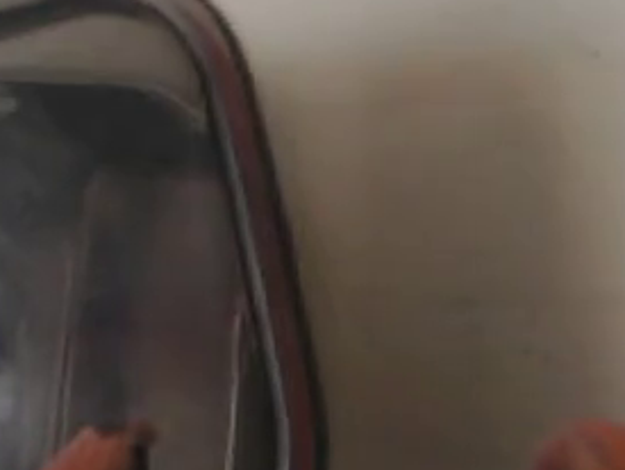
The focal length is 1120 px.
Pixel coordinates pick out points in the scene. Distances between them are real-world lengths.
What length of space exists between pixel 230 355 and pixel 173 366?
0.013 metres

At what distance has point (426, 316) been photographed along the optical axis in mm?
298

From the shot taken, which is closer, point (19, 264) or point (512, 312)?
point (19, 264)

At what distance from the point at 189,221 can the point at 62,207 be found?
0.105 ft

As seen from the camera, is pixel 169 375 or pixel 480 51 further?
pixel 480 51

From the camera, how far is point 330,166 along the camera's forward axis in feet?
1.026

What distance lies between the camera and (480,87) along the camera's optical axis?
30.3cm

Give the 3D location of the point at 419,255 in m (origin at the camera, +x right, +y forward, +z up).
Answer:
(0.029, 0.301, -0.006)

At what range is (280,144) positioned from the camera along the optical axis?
31.8 cm

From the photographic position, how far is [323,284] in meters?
0.308

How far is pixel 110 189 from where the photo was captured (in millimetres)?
259

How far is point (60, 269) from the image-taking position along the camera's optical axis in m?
0.260

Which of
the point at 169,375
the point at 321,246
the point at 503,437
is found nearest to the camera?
the point at 169,375

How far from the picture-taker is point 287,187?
1.035 ft

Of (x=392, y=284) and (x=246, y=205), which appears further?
(x=392, y=284)

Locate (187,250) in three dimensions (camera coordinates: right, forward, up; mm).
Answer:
(-28, 251, -4)

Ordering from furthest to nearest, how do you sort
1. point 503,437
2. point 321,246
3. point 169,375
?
point 321,246 → point 503,437 → point 169,375

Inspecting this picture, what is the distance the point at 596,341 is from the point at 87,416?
127mm

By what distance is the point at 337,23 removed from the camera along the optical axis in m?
0.318

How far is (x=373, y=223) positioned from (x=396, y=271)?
0.015 meters

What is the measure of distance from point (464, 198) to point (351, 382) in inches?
2.29

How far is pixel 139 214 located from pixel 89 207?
0.042 feet

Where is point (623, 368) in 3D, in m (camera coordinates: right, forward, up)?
(0.079, 0.281, -0.034)
